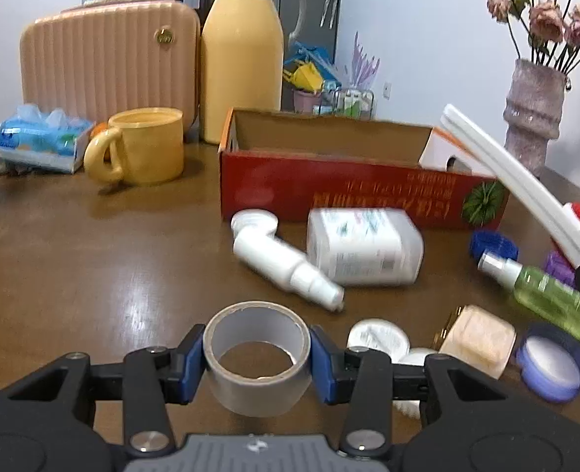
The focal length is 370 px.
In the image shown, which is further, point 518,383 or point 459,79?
point 459,79

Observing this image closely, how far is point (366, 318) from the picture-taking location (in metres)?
0.255

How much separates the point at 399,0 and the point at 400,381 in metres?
2.091

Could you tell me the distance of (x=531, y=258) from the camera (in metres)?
0.358

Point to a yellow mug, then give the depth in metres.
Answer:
[141,152], 0.401 metres

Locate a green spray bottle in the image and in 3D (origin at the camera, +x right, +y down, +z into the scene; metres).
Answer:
[547,291], at (0.222, 0.046, 0.258)

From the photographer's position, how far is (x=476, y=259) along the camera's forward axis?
13.35 inches

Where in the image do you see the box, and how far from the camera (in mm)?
[358,180], 348 mm

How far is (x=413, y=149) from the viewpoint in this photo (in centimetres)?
57.3

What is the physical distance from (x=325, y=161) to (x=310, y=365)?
23.6 cm

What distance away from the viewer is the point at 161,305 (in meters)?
0.247

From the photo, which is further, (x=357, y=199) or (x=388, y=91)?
(x=388, y=91)

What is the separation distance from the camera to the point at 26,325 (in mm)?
205

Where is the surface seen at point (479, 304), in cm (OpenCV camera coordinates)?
(16.1, 5.6, 28.0)

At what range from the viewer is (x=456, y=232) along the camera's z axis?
1.276 feet

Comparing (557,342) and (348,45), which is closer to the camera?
(557,342)

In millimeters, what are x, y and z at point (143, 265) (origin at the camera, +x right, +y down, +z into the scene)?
(-119, 24, 285)

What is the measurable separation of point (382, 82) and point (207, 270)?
6.602 ft

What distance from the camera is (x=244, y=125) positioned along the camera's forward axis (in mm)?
530

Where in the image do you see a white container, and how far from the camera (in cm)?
(365,246), 26.7 cm

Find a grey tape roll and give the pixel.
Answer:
(258, 379)

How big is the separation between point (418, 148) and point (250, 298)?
0.435m

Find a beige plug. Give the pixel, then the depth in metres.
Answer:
(477, 341), 0.195 metres
